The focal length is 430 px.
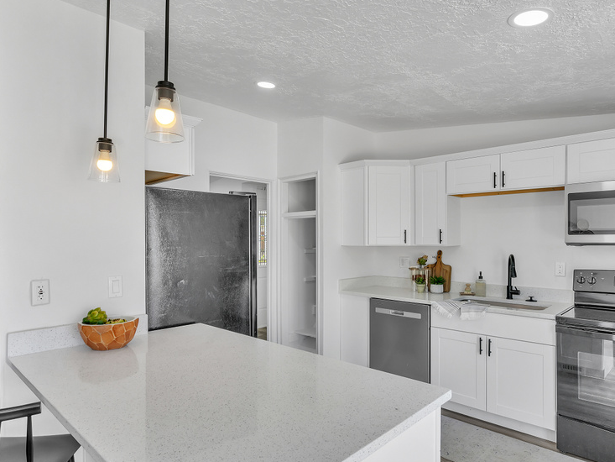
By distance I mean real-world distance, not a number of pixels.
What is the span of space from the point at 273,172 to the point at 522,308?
2370mm

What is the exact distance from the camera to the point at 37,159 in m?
1.87

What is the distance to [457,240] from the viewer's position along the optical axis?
12.1ft

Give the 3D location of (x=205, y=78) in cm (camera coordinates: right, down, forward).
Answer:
(-67, -99, 284)

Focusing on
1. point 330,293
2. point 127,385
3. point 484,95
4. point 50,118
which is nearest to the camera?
point 127,385

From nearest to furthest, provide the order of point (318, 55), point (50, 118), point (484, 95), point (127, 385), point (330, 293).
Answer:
point (127, 385)
point (50, 118)
point (318, 55)
point (484, 95)
point (330, 293)

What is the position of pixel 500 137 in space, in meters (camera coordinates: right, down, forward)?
(1.62, -0.78, 3.56)

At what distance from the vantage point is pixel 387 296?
348 centimetres

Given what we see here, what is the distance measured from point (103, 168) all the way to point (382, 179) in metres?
2.44

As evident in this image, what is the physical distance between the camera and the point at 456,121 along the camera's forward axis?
3.62m

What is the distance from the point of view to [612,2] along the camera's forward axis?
1731mm

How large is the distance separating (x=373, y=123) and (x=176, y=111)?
262 centimetres

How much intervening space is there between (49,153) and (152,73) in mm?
1094

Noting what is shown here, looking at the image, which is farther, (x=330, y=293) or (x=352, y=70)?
(x=330, y=293)

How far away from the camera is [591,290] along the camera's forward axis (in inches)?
118

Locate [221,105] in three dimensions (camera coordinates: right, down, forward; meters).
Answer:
(-0.67, -0.99, 3.43)

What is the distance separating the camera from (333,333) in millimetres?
3748

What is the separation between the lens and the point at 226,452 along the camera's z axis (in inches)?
37.1

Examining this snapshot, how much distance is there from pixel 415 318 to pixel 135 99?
8.07 ft

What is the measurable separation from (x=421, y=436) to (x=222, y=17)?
194 cm

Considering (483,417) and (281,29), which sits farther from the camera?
(483,417)

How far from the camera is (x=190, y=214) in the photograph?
2.71 metres

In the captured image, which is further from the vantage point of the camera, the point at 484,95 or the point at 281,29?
the point at 484,95
